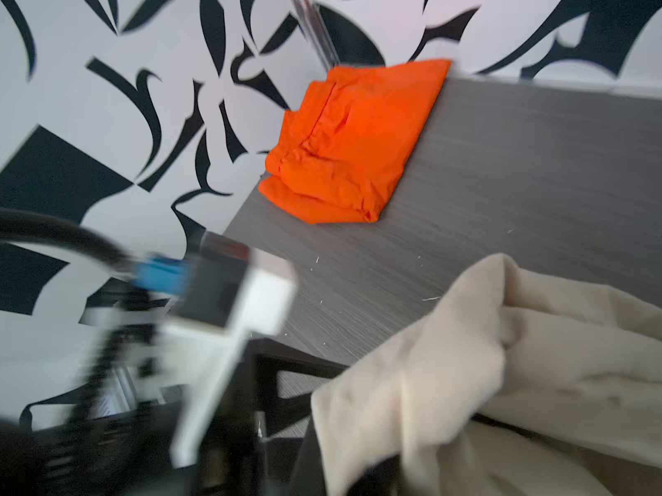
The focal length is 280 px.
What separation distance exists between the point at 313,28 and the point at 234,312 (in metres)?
0.686

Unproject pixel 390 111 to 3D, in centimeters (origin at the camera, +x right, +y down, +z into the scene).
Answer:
(10.2, -21.7, 47.3)

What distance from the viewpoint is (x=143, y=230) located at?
55.5cm

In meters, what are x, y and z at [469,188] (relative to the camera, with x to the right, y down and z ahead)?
(0.195, -0.078, 0.386)

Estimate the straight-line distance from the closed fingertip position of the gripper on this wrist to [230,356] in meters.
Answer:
0.051

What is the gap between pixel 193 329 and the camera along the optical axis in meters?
0.113

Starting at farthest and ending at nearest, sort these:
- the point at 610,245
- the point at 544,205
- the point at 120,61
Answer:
1. the point at 120,61
2. the point at 544,205
3. the point at 610,245

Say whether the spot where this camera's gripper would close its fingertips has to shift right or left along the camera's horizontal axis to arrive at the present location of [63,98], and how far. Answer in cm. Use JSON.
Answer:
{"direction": "left", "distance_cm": 38.4}

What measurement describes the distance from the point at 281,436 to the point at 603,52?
1.773 ft

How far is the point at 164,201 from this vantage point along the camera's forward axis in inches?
22.11

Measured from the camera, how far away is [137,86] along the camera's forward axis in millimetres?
465

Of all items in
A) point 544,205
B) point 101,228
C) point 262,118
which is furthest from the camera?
point 262,118

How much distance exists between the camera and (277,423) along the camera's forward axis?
0.180 metres

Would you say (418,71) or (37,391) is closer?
(418,71)

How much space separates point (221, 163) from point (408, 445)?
0.638 meters

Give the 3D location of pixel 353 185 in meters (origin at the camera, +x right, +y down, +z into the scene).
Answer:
(0.036, -0.093, 0.445)

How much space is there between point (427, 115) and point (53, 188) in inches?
23.40

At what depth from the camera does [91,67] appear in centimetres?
42.0

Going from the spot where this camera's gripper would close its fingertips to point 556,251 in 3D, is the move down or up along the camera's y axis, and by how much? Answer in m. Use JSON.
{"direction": "up", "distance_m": 0.048}

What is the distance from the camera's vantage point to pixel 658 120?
31.3cm

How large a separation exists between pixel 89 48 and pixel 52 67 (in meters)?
0.054

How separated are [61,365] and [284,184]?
53.2cm

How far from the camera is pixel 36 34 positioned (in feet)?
1.226

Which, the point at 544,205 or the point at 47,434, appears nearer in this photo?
the point at 47,434

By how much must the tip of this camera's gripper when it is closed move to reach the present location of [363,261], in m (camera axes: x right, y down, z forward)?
(0.047, -0.032, 0.325)

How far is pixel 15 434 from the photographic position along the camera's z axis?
0.103 m
